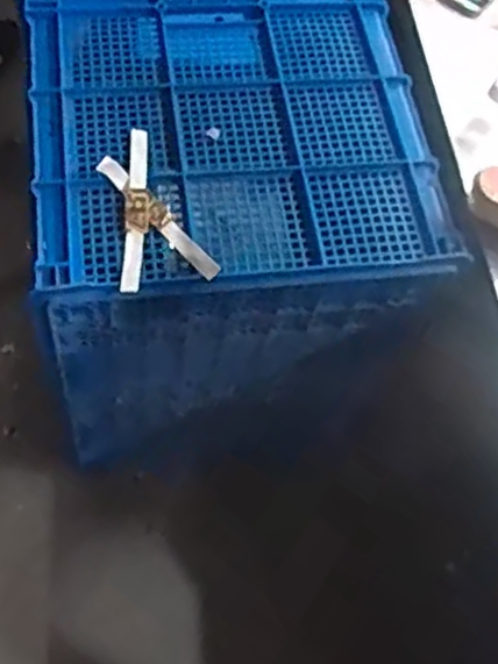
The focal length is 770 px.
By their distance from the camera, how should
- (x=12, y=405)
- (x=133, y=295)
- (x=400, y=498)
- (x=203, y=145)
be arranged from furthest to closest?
(x=12, y=405) > (x=400, y=498) > (x=203, y=145) > (x=133, y=295)

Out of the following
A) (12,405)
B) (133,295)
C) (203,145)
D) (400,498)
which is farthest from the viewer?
(12,405)

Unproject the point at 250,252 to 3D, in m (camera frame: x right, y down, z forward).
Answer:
(0.002, -0.097, 0.938)

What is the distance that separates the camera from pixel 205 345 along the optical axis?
42.28 inches

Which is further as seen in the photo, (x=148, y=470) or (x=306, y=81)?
(x=148, y=470)

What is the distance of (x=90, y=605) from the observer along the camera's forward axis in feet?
4.728

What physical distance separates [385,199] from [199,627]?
86.7 cm

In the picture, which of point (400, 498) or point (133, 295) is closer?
point (133, 295)

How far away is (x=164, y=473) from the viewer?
1.485 meters

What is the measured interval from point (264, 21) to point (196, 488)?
0.843 metres

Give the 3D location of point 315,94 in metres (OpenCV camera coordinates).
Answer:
(0.095, -0.334, 1.057)

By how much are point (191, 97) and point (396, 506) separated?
0.821 meters

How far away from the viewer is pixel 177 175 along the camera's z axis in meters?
0.968

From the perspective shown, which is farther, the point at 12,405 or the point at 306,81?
the point at 12,405

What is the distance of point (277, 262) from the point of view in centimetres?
93.7

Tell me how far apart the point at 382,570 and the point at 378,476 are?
170 mm

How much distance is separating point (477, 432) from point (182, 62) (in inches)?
32.05

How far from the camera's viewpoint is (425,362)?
4.451 ft

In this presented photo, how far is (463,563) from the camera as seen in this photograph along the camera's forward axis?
1.456m

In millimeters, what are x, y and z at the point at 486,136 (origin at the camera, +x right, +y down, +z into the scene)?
(353, -290, 1128)

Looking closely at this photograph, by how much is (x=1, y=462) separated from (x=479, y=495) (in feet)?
3.006

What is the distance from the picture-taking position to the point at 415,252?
3.171 ft

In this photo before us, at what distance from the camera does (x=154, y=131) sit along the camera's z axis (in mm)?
1000
